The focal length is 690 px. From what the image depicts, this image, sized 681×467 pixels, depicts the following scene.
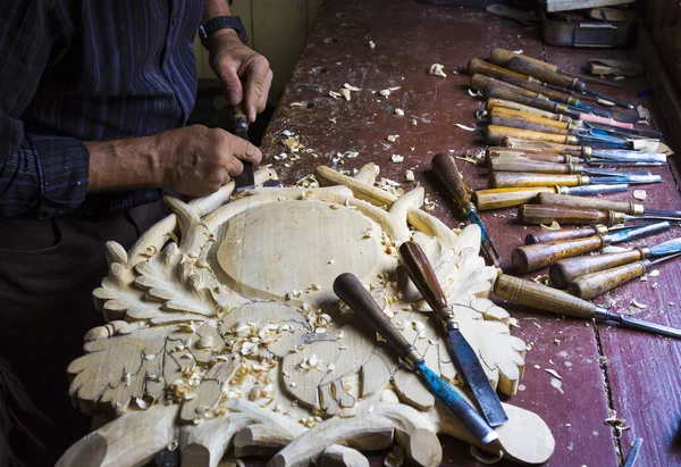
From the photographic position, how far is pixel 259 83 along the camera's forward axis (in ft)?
5.69

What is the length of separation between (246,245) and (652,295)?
2.60 ft

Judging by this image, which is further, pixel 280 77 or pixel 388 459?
pixel 280 77

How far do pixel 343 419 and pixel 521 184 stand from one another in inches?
32.9

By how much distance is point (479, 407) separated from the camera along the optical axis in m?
1.04

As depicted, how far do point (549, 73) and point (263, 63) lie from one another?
929 mm

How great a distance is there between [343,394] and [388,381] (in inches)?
3.1

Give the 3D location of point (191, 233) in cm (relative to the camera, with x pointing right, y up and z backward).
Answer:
(-29, 0, -135)

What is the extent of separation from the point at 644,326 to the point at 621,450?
0.31m

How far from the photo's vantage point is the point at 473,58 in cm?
227

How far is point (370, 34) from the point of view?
2547mm

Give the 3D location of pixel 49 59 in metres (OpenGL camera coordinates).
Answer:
(-0.56, 0.33, -1.31)

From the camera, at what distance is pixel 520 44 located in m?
2.49

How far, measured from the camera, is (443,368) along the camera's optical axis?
1.09m

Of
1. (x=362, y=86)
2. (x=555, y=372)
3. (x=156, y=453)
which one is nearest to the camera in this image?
(x=156, y=453)

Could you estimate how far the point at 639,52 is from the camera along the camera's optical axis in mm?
2383

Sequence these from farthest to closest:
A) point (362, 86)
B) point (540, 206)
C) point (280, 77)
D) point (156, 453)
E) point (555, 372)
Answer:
1. point (280, 77)
2. point (362, 86)
3. point (540, 206)
4. point (555, 372)
5. point (156, 453)

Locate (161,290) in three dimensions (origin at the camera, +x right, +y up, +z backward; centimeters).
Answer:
(-31, -10, -121)

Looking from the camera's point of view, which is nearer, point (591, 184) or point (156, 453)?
point (156, 453)

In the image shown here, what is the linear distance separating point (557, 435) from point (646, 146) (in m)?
1.06

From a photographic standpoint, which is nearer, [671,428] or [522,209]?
[671,428]

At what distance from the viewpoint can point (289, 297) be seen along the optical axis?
1.21m

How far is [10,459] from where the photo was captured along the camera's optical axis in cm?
183
